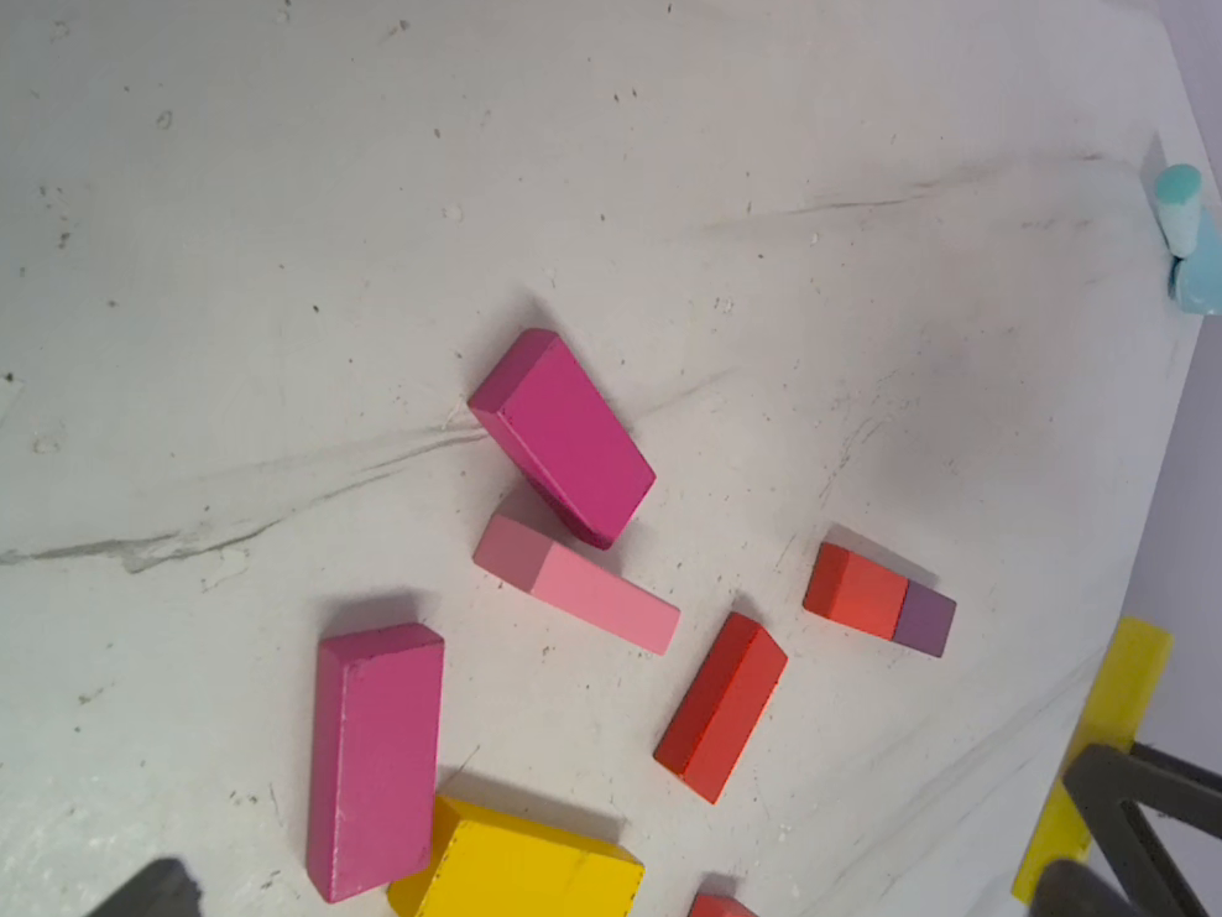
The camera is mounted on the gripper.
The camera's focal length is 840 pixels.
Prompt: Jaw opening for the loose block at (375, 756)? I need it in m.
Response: 0.031

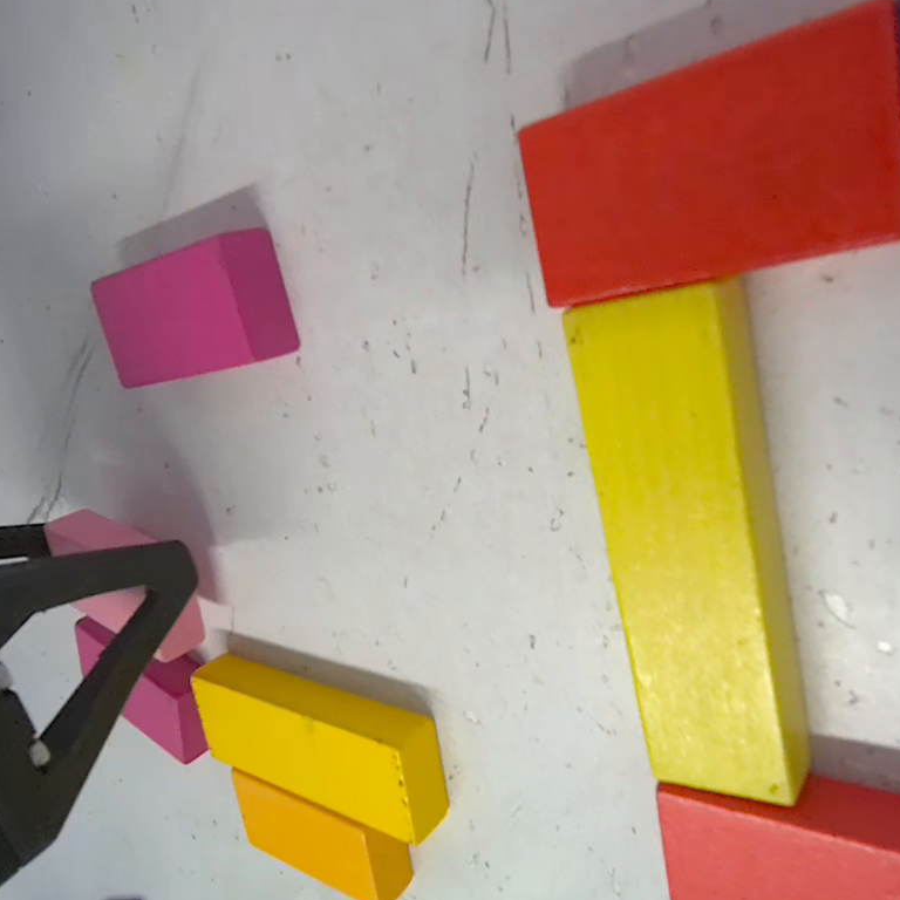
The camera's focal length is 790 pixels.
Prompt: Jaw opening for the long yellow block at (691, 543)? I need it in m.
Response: 0.031

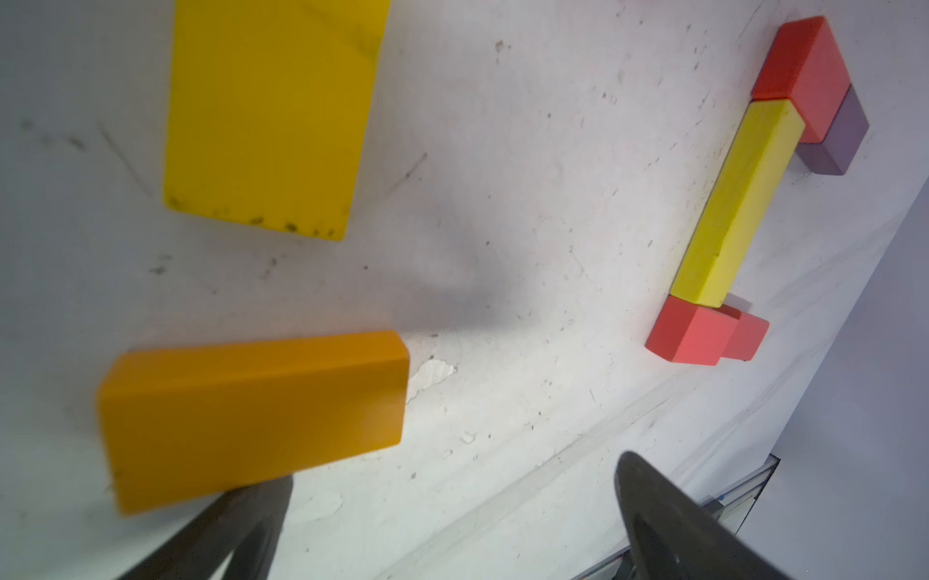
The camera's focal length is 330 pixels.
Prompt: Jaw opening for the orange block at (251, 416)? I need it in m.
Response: 0.031

